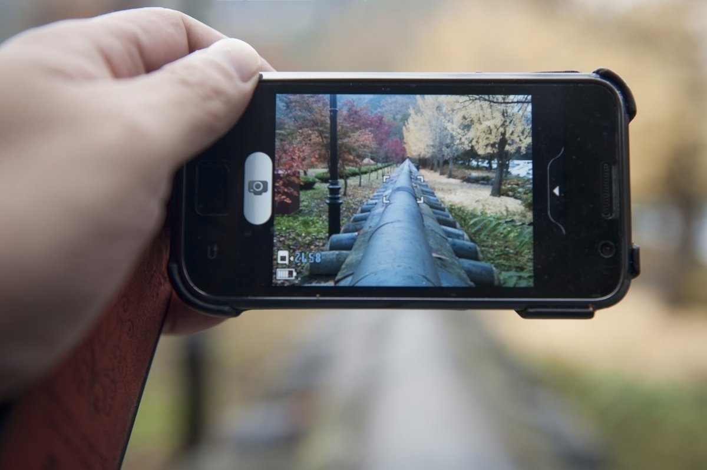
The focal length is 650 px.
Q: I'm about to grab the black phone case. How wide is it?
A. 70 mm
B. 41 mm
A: A
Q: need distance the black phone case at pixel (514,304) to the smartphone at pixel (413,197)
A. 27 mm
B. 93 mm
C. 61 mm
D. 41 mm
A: D
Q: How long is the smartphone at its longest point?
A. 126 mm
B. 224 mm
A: A
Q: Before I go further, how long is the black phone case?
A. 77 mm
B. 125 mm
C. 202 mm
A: B
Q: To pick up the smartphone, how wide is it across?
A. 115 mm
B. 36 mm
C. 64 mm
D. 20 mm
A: C
